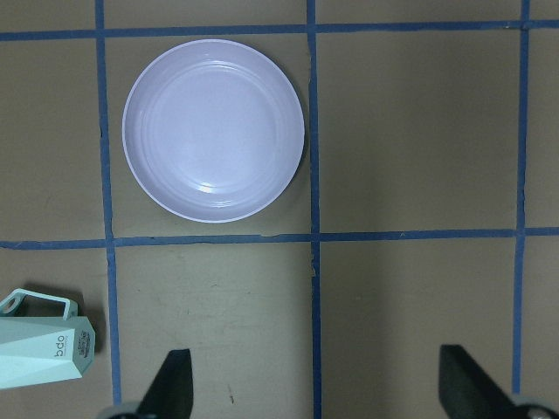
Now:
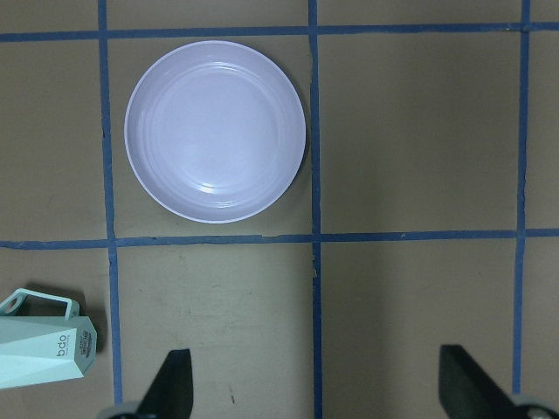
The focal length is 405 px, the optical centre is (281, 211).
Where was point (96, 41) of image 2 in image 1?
[93, 40]
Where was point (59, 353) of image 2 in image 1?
[58, 354]
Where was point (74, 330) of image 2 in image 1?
[73, 330]
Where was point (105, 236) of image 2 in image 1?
[103, 236]
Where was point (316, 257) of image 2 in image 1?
[315, 256]
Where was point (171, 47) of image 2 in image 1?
[169, 46]
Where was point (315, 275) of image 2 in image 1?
[314, 274]
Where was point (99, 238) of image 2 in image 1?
[97, 238]
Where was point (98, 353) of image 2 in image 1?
[96, 353]
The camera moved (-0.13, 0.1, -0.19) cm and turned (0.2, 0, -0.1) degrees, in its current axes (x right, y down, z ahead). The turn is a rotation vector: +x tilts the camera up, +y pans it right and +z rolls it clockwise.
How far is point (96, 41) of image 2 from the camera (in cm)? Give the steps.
Same point in image 1: (93, 40)
Lens distortion: small
Corrected for the turn = (93, 40) rotated by (-0.2, 0, 0.1) degrees = (94, 41)
Parallax in x = 94 - 96 = -2 px, too small to triangulate
Estimated depth ≈ 46.6 cm
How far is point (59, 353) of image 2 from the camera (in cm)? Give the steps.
Same point in image 1: (58, 354)
Lens distortion: small
Corrected for the turn = (58, 354) rotated by (-0.2, 0, 0.1) degrees = (57, 355)
Parallax in x = 57 - 59 = -2 px, too small to triangulate
Estimated depth ≈ 42.4 cm
